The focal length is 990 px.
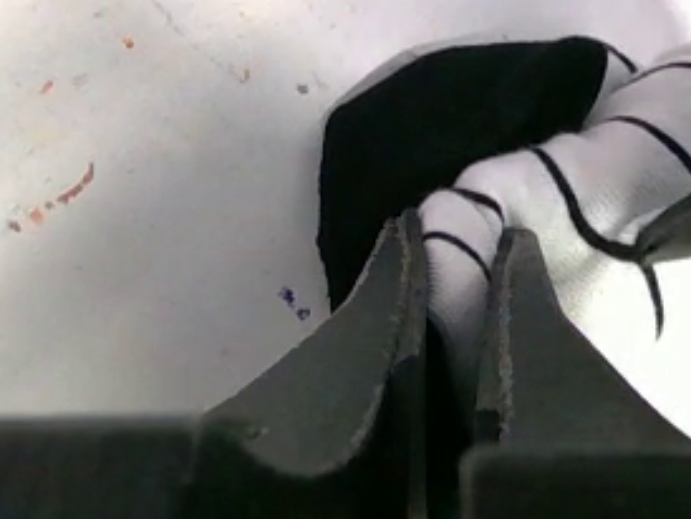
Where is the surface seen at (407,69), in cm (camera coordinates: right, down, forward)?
(1.0, -3.1, 16.0)

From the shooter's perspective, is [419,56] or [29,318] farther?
[419,56]

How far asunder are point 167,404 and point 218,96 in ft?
0.147

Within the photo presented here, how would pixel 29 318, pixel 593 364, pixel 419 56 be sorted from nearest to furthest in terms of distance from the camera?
pixel 593 364 < pixel 29 318 < pixel 419 56

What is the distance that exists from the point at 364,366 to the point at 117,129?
2.66 inches

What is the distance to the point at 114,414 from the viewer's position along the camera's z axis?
0.147m

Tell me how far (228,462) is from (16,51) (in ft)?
0.366

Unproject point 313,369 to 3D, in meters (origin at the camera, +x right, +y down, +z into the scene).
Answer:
(-0.003, 0.010, 0.094)

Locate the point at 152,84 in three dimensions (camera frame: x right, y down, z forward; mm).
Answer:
(-27, -25, 146)

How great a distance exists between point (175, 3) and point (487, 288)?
0.065m

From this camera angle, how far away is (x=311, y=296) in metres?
0.159

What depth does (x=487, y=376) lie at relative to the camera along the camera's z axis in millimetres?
92

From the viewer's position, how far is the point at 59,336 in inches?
5.62

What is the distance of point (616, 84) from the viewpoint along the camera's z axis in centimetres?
16.4

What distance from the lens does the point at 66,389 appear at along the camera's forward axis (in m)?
0.144

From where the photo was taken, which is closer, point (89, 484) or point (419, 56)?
point (89, 484)

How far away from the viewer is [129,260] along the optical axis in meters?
0.146

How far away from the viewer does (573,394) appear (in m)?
0.085

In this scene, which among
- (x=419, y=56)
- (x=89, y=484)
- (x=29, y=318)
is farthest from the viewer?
(x=419, y=56)

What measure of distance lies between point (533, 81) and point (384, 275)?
59mm

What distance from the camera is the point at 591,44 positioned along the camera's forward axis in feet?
0.546

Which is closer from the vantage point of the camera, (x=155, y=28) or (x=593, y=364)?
(x=593, y=364)

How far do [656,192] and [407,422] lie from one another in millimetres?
79
